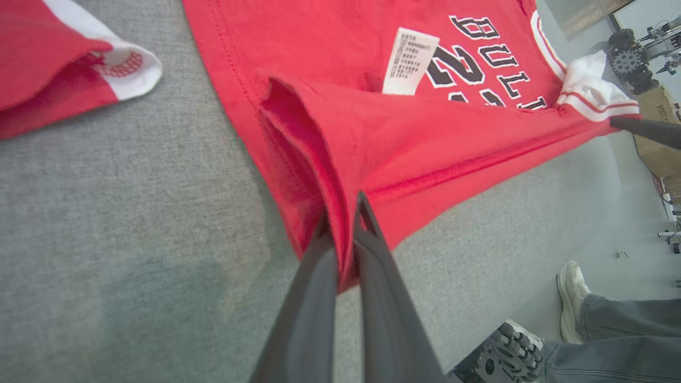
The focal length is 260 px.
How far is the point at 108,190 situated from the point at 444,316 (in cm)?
19.6

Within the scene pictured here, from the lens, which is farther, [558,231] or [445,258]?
[558,231]

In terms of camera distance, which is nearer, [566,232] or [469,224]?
[469,224]

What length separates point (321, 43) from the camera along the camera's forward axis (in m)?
0.15

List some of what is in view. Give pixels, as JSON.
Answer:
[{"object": "fabric", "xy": [404, 159]}]

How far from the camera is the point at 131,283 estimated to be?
95 mm

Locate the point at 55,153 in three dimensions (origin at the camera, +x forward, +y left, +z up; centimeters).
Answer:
(8.8, 10.3, 1.1)

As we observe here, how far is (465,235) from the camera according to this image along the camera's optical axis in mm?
188

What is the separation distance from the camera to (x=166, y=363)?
0.319 ft

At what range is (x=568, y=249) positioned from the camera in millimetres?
288

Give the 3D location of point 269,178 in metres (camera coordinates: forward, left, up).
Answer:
(0.123, 0.033, 0.003)

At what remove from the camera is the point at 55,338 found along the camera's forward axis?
0.268 ft

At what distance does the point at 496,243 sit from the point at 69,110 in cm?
26.2

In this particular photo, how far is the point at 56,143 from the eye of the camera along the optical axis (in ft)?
0.29

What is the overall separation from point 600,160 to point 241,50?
0.51m

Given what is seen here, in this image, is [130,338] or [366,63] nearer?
[130,338]

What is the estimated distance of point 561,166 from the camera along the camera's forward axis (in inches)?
11.45

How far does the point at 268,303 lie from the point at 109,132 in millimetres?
96
